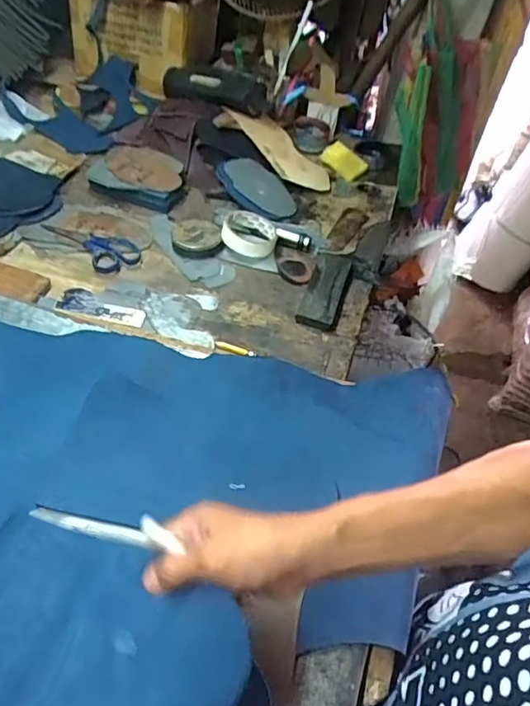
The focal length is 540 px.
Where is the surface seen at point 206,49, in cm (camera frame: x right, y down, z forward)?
(-12.6, -65.9, 121.8)

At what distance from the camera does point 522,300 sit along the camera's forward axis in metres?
1.973

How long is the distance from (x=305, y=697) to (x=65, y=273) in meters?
0.631

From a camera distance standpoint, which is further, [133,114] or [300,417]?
[133,114]

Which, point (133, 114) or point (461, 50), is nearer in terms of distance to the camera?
point (461, 50)

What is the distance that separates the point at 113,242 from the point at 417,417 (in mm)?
516

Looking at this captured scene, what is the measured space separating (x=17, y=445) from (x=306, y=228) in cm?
59.1

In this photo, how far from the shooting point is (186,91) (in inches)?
42.83

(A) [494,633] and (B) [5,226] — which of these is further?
(B) [5,226]

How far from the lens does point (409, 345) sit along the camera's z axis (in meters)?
1.046

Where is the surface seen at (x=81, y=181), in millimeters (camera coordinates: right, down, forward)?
(-323, -300, 980)

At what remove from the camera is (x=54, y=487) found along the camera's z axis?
0.528 m

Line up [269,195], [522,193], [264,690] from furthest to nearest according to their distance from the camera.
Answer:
[522,193]
[269,195]
[264,690]

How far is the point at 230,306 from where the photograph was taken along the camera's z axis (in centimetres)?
77.0

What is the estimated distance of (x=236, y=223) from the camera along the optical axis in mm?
875

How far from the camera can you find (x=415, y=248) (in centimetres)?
116.2

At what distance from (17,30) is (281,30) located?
0.530 m

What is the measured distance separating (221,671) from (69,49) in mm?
1225

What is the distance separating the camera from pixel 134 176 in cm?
94.8

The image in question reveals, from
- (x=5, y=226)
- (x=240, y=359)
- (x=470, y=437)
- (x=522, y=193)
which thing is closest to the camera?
(x=240, y=359)

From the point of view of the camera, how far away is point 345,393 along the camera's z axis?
612 mm

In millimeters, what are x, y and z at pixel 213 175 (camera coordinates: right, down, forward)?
(-96, -330, 1032)

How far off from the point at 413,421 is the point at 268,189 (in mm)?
563
